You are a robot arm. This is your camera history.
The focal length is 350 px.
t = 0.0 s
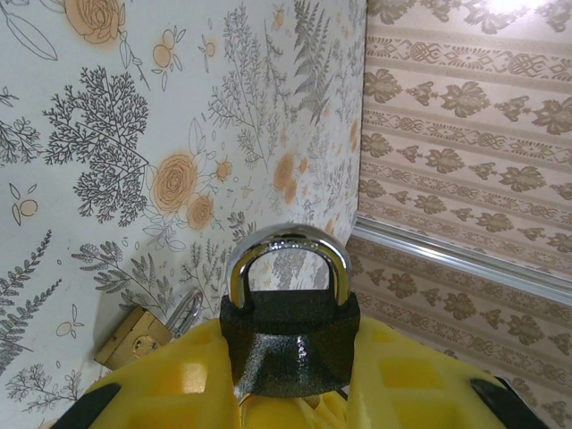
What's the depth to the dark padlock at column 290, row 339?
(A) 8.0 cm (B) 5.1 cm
(A)
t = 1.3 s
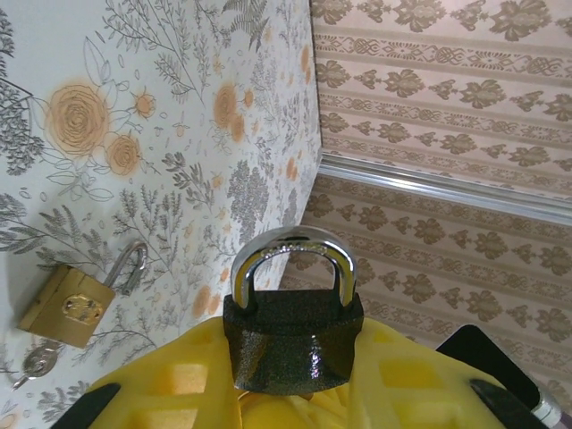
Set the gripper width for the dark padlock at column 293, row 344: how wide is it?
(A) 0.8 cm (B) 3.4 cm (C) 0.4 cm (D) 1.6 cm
(B)
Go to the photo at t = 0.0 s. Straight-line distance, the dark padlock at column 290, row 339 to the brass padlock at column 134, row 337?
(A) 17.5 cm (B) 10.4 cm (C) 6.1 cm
(A)
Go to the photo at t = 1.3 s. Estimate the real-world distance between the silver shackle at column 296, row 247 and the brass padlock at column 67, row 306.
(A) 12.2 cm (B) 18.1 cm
(B)
